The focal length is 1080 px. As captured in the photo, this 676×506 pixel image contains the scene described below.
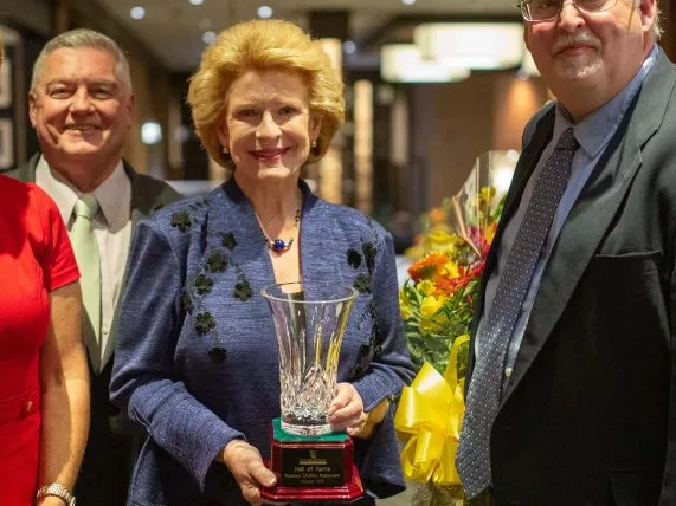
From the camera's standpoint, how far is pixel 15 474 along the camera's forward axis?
1720 millimetres

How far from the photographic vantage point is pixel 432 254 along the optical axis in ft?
7.57

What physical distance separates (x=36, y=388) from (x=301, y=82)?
0.67m

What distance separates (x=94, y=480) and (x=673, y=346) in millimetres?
1204

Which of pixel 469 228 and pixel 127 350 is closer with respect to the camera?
pixel 127 350

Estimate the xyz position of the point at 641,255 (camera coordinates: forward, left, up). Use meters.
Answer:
(1.46, -0.40, 0.00)

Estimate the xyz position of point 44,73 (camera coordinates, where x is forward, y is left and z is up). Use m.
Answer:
(2.30, 0.63, 0.39)

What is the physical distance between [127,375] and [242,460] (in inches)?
10.4

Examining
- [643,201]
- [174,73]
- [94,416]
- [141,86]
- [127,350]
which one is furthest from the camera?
[174,73]

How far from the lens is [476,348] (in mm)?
1749

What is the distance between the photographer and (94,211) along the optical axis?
7.41ft

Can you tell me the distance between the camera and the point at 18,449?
1.72 meters

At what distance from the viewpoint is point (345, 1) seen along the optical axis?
39.1 ft

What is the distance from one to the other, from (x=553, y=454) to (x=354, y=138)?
1673 centimetres

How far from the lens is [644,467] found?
152 centimetres

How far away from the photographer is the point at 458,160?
15449mm

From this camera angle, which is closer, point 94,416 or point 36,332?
point 36,332

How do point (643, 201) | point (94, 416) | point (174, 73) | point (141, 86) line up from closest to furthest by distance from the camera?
1. point (643, 201)
2. point (94, 416)
3. point (141, 86)
4. point (174, 73)

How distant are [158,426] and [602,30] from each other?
89cm

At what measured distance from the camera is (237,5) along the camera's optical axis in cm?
1188

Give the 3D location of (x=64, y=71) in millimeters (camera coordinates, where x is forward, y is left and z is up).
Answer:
(2273, 581, 386)

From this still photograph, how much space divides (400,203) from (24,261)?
15.9 metres
